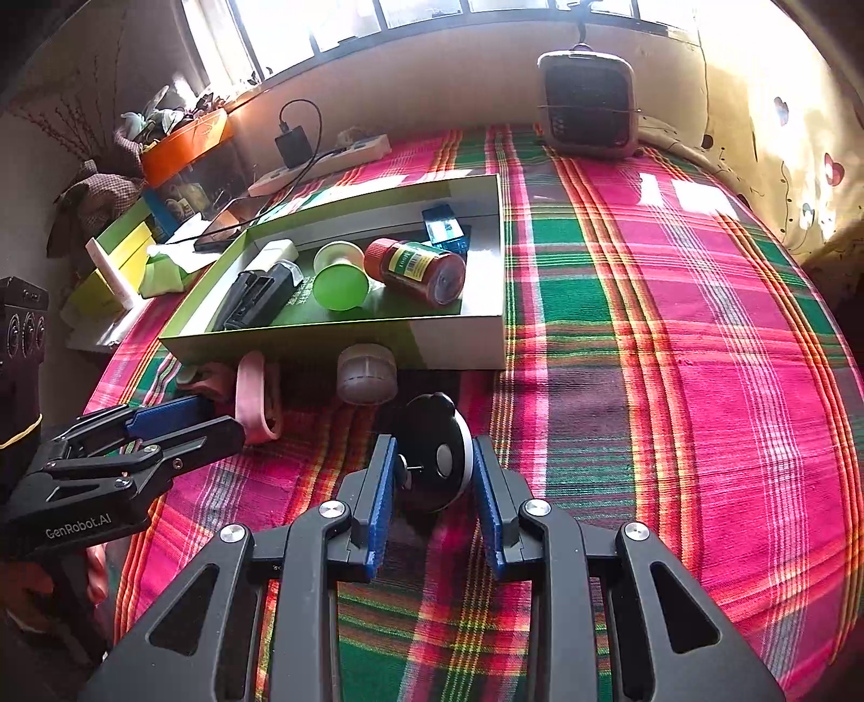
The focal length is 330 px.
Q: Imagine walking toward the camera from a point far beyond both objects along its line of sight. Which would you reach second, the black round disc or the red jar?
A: The black round disc
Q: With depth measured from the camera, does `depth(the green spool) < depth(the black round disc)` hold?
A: No
